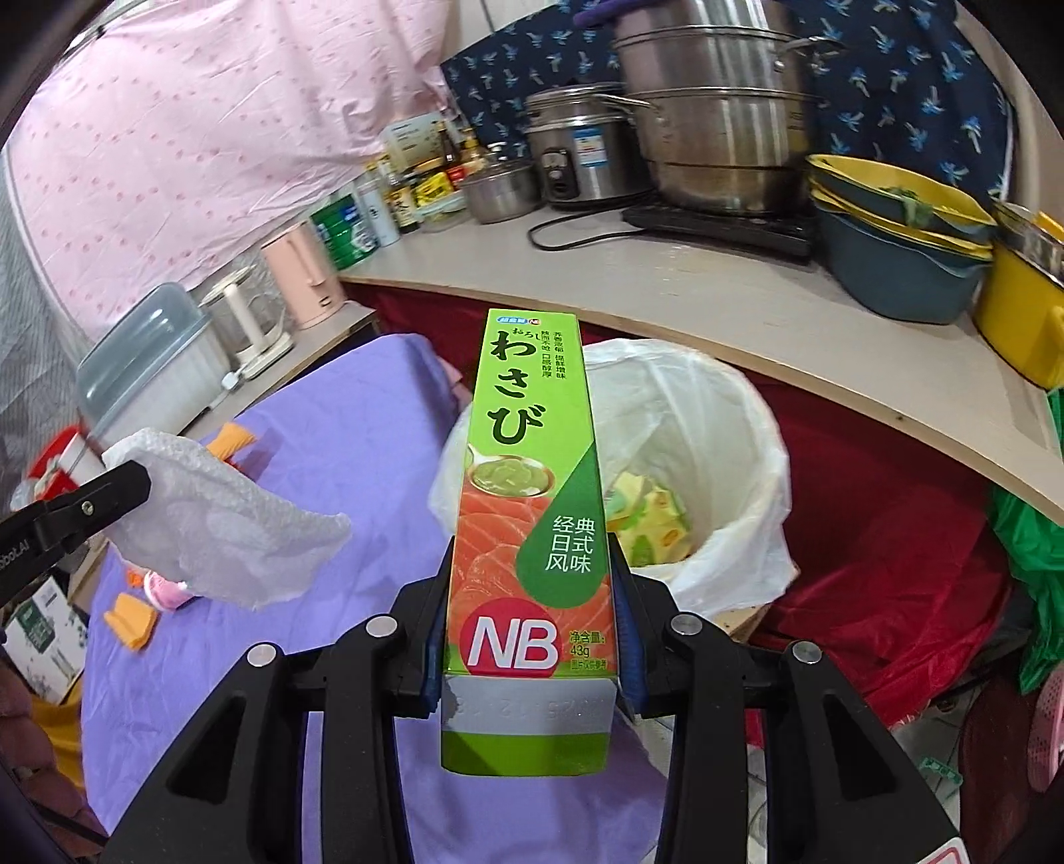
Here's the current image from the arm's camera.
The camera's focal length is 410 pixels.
To grasp the green wasabi box, the gripper must open about 37 millimeters.
For the green wasabi box versus the white bag, closer to the camera is the green wasabi box.
